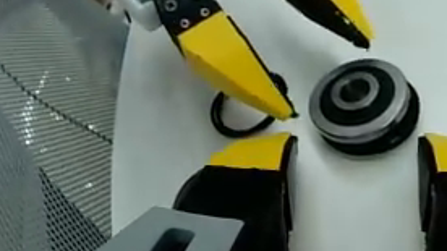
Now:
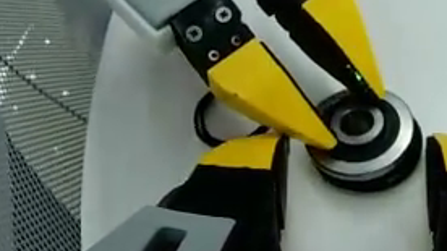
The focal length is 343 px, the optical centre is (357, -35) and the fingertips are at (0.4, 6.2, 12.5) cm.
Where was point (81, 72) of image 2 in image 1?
[105, 103]
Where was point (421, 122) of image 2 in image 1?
[417, 87]
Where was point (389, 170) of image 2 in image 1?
[385, 133]
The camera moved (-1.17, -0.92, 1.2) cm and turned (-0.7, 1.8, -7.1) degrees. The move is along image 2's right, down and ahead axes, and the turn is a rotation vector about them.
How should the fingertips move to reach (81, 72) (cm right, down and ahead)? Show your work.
Match in image 1: (105, 103)
Lens distortion: too large to triangulate
Depth ≈ 19.0 cm
Right of the camera ≈ -21.2 cm
Down from the camera ≈ 8.2 cm
Offset = (right, down, depth) − fingertips = (-21.2, 8.2, 19.0) − (0.4, 6.2, 12.5) = (-21.6, 2.0, 6.5) cm
Between the fingers? no
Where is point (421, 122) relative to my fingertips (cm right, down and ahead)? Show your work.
Match in image 1: (417, 87)
Lens distortion: too large to triangulate
Depth ≈ 13.5 cm
Right of the camera ≈ 2.8 cm
Down from the camera ≈ 6.8 cm
Offset = (right, down, depth) − fingertips = (2.8, 6.8, 13.5) − (0.4, 6.2, 12.5) = (2.4, 0.6, 1.0) cm
Between the fingers? maybe
